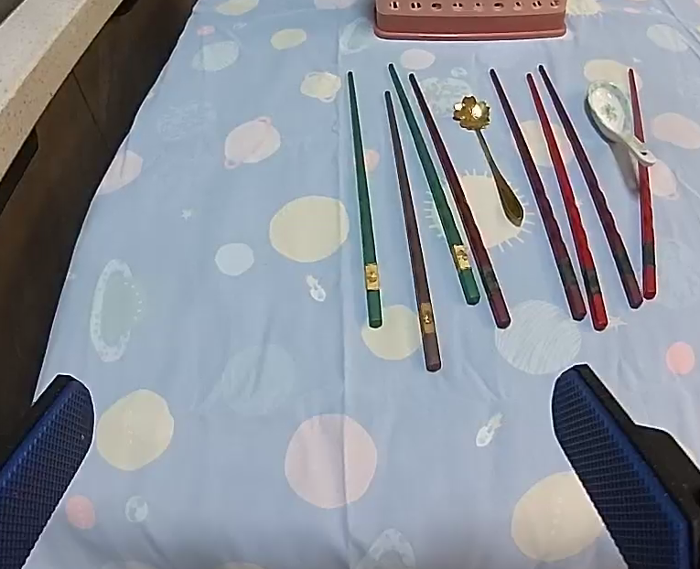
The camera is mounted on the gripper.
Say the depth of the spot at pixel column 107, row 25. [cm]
The spot at pixel column 107, row 25 sits about 54.3 centimetres away.
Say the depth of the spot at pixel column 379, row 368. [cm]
The spot at pixel column 379, row 368 sits about 29.8 centimetres away.
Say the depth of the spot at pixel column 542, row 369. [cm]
The spot at pixel column 542, row 369 sits about 28.8 centimetres away.
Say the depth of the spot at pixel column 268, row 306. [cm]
The spot at pixel column 268, row 306 sits about 32.4 centimetres away.
